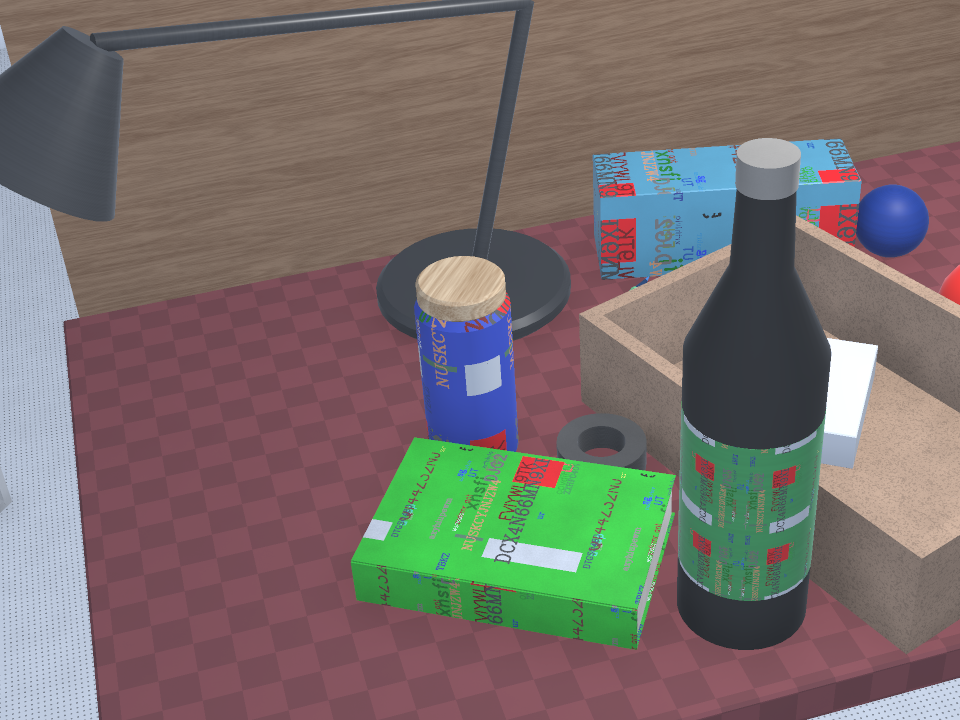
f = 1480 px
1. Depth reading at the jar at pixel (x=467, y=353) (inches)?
36.2
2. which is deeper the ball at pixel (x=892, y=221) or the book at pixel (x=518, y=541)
ball
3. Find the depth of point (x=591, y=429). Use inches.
38.9
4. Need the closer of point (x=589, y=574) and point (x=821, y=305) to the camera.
point (x=589, y=574)
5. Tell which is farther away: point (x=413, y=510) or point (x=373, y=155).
point (x=373, y=155)
